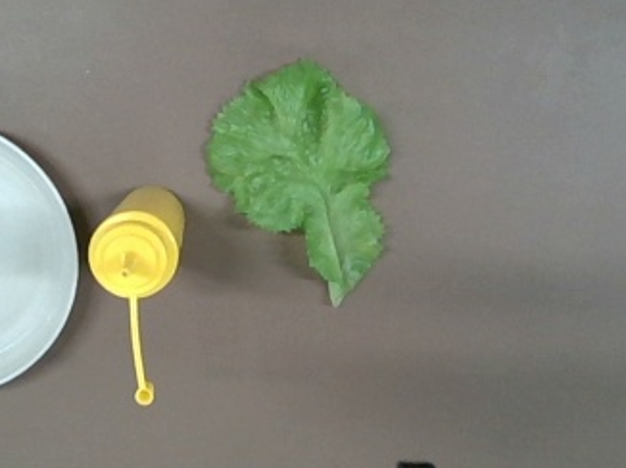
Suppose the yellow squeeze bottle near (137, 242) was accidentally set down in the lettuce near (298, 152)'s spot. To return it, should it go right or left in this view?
Left.
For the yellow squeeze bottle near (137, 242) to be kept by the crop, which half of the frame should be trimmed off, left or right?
Right.
